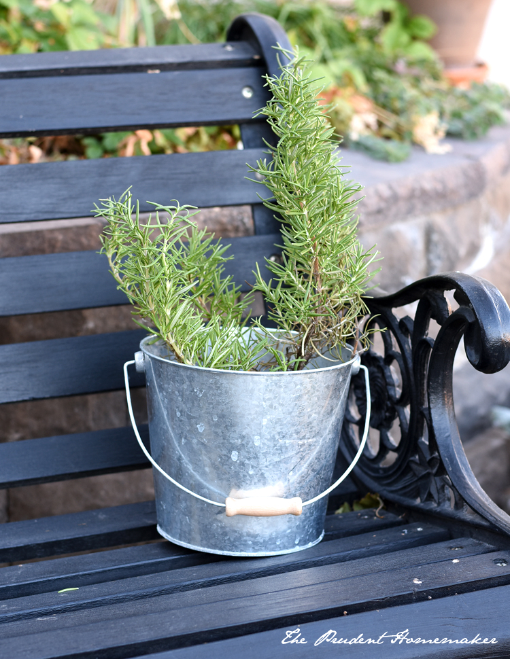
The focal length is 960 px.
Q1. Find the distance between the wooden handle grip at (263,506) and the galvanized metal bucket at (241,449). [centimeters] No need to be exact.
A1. 6 centimetres.

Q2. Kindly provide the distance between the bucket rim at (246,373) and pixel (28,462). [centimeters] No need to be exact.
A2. 40 centimetres.

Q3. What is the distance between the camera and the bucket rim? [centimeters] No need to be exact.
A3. 98 centimetres.

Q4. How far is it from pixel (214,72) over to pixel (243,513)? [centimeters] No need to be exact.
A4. 66 centimetres.

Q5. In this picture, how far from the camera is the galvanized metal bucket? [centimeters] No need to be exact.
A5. 101 centimetres.

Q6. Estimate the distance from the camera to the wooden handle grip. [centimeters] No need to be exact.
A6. 101 centimetres.

